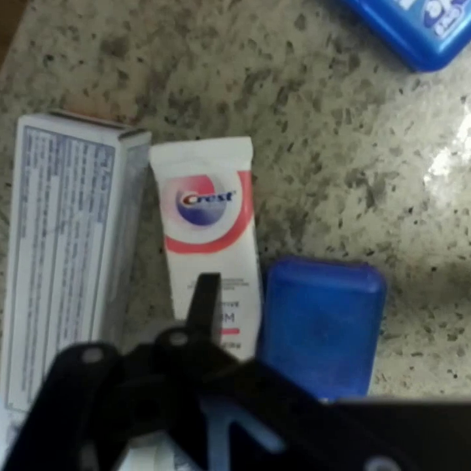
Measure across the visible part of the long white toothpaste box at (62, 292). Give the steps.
Actual size ≈ 4.0 cm
Endpoints: (6, 287), (125, 298)
Size in the image = √((125 - 6)² + (298 - 287)²) = 120 px
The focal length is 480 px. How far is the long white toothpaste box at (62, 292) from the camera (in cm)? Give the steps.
Distance = focal length × actual size / size in the image = 480 × 4.0 / 120 = 16.0 cm
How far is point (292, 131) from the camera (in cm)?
16.5
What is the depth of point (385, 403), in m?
0.096
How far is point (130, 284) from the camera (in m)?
0.187
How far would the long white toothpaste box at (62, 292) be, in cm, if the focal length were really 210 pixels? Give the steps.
Distance = focal length × actual size / size in the image = 210 × 4.0 / 120 = 7.0 cm
